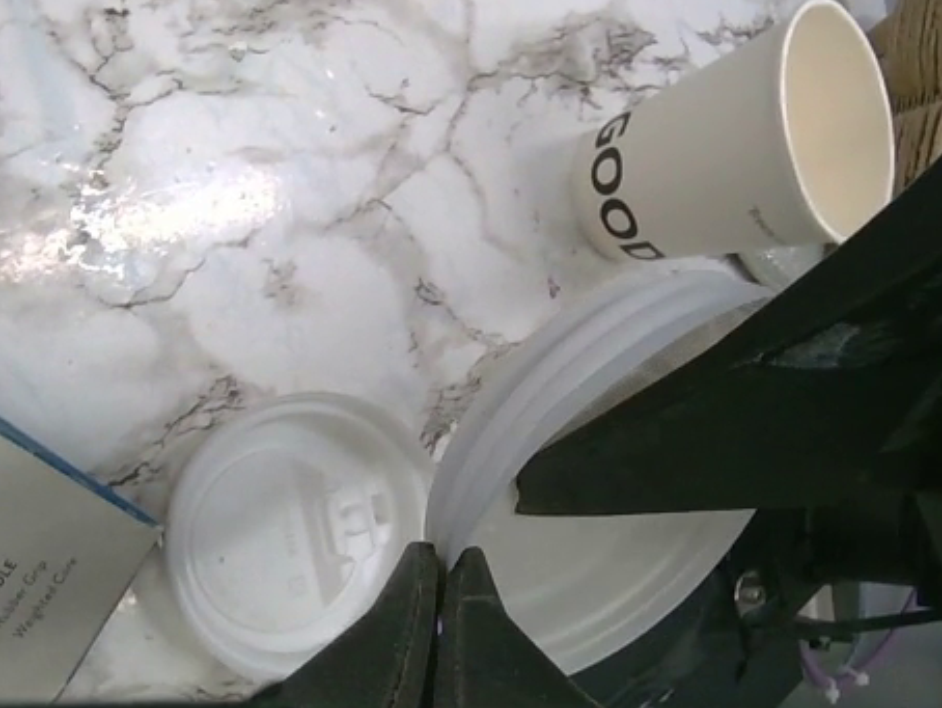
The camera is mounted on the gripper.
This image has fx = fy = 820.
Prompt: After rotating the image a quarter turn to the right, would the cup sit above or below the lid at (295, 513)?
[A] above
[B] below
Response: B

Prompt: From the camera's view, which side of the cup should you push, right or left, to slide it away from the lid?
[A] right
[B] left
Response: B

